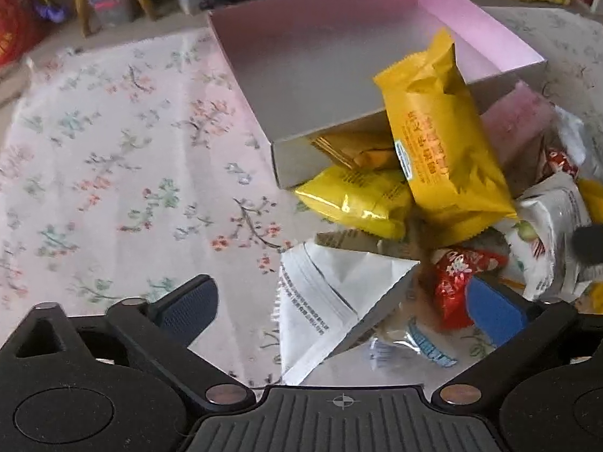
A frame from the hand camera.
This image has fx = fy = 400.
With the camera turning rightward, would whatever is at the centre of the current view leave the shot earlier or later than the red pack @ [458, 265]?

earlier

Reading the photo as a north-up map, which of the red pack or the small yellow snack packet @ [455, 177] would you reach first when walking in from its southern edge?

the red pack

